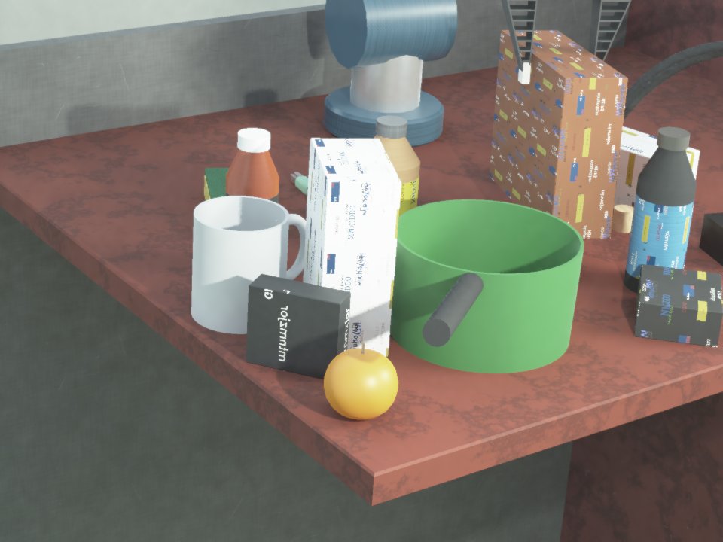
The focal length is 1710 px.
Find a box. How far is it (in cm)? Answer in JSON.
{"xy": [296, 325], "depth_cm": 144.0}
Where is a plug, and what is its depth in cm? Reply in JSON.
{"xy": [300, 182], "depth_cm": 184.0}
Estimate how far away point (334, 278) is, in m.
1.458
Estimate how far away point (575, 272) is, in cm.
148.9
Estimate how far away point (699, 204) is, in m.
1.882
